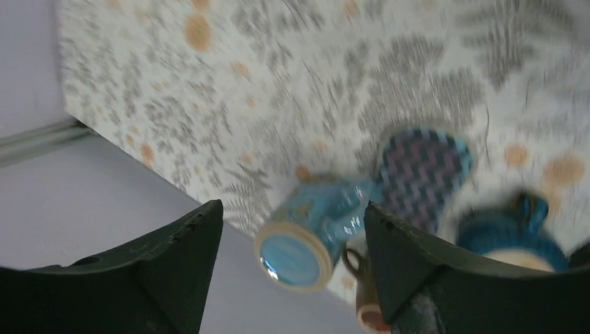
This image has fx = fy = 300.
Determine whether the brown speckled mug @ <369, 316> is down or up from the blue mug @ <502, 233> in the image.
(A) up
(B) down
B
When the brown speckled mug @ <369, 316> is moved to the blue mug @ <502, 233>, does it go right or left in the photo?
(A) left
(B) right
B
